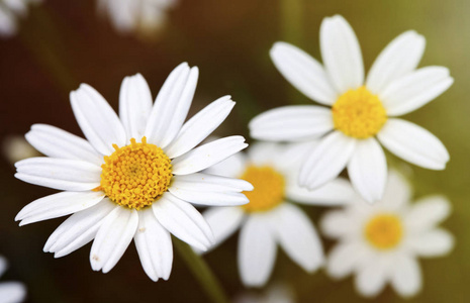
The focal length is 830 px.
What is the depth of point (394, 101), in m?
0.144
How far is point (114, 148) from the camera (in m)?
0.130
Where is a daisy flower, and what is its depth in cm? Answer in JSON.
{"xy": [132, 174], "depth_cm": 12.6}
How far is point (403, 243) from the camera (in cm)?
17.9
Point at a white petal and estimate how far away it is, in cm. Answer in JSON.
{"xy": [58, 206], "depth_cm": 12.5}
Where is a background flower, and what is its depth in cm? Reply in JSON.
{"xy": [356, 108], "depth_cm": 14.3}
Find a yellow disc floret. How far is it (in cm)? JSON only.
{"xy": [135, 175], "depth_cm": 12.6}
